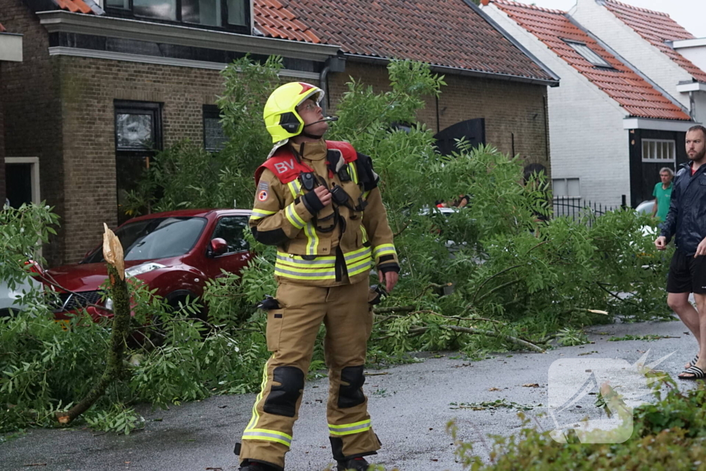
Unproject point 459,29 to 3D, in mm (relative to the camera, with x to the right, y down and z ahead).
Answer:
(2769, -5358, 25516)

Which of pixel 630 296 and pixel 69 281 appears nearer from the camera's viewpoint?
pixel 69 281

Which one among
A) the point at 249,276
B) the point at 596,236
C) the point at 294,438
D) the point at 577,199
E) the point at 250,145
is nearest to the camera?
the point at 294,438

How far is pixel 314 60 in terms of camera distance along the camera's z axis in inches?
759

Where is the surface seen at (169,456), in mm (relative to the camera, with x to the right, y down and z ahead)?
(-1127, 1362, 6043)

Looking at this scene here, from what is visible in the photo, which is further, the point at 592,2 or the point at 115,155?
the point at 592,2

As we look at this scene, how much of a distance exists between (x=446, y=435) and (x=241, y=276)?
4.97 m

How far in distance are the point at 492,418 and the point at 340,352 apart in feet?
5.80

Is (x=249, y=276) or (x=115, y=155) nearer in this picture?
(x=249, y=276)

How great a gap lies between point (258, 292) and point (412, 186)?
243 cm

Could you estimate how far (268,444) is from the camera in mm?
4801

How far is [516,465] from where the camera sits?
308 cm

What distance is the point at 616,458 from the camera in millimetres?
3023

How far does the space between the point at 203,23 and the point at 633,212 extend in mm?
8834

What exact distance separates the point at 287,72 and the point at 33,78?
16.3 ft

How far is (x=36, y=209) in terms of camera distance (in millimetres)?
7707

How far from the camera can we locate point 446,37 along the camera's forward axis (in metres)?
24.4

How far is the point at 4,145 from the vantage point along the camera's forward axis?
1470 cm

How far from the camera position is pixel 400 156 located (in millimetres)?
10266

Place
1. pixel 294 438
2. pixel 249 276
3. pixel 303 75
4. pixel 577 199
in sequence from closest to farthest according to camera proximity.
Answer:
pixel 294 438 < pixel 249 276 < pixel 303 75 < pixel 577 199

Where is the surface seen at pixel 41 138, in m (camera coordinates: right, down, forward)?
(-4.86, -1.50, 15.30)

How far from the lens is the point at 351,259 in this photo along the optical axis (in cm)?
521

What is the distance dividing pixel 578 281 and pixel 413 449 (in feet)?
17.7
